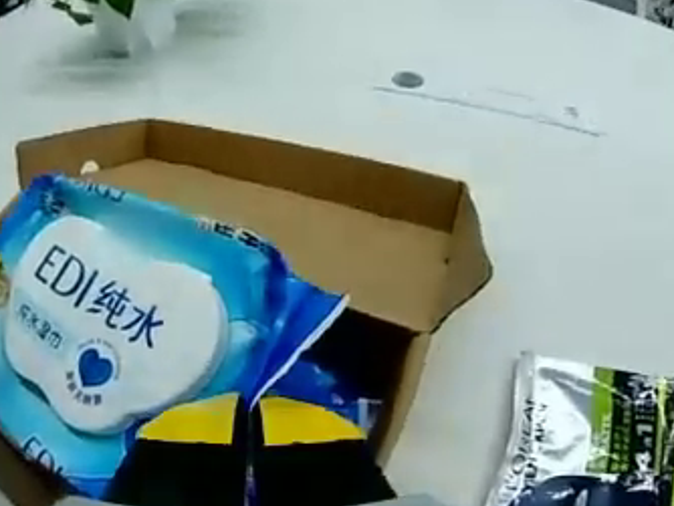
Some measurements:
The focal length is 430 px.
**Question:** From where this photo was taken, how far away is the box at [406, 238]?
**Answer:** 0.295 metres.

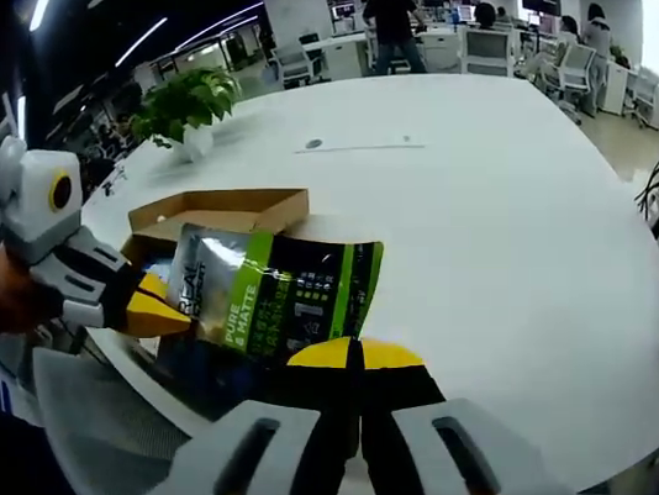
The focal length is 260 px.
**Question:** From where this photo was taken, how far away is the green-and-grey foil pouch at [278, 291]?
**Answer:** 0.150 metres.

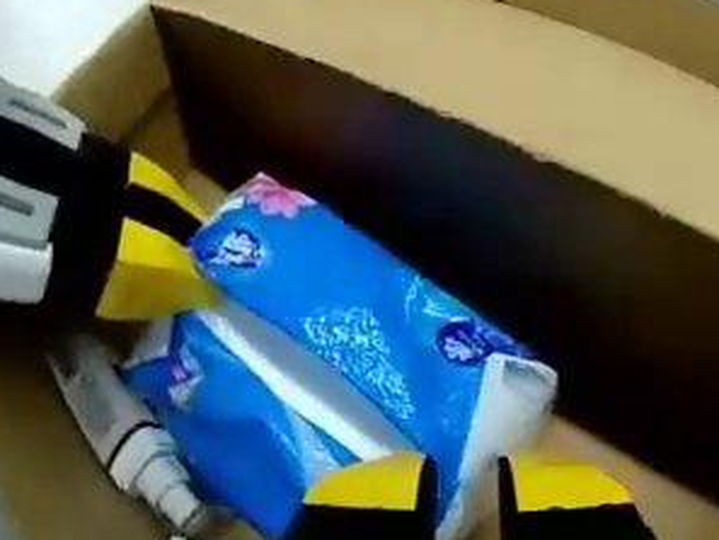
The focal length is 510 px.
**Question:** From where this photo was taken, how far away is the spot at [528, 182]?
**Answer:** 0.107 metres.

